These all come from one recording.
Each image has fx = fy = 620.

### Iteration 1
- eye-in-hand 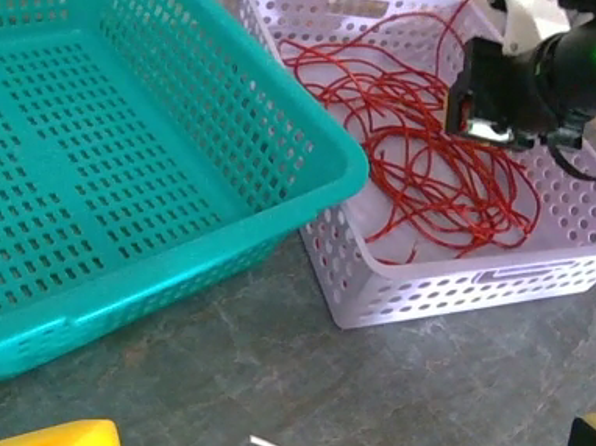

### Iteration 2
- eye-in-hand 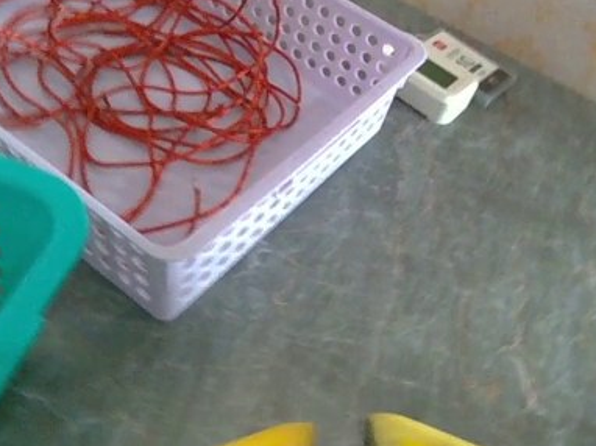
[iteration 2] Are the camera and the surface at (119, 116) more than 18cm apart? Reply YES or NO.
YES.
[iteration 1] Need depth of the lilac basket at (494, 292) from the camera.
Seen from the camera, the lilac basket at (494, 292) lies at a depth of 43.4cm.
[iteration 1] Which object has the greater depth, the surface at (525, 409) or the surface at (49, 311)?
Seen from the camera, of the surface at (525, 409) and the surface at (49, 311) the further one is the surface at (525, 409).
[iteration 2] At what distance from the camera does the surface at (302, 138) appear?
Seen from the camera, the surface at (302, 138) lies at a depth of 46.1cm.
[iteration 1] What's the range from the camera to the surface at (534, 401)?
The image puts the surface at (534, 401) at a depth of 41.7cm.
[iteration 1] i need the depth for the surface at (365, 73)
Seen from the camera, the surface at (365, 73) lies at a depth of 59.7cm.
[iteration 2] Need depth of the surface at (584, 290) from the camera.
The distance from the camera to the surface at (584, 290) is 42.1cm.
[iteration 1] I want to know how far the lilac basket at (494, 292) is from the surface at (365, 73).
The distance from the lilac basket at (494, 292) to the surface at (365, 73) is 26.5cm.
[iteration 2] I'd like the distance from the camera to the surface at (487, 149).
Relative to the camera, the surface at (487, 149) sits at a depth of 49.7cm.
